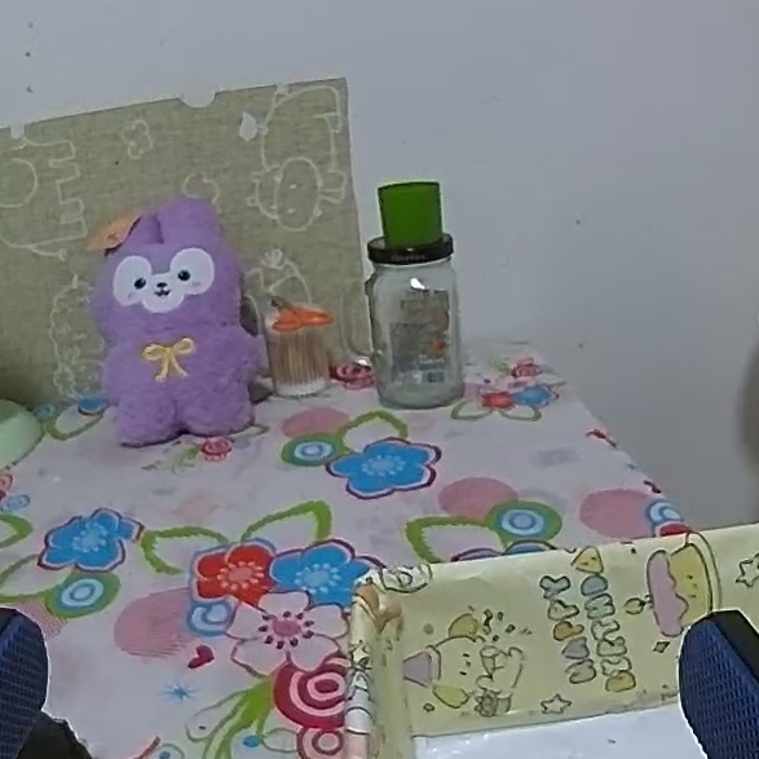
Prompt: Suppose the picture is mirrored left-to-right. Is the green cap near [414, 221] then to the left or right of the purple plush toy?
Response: left

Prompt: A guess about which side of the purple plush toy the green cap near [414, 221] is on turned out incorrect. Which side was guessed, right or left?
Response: left

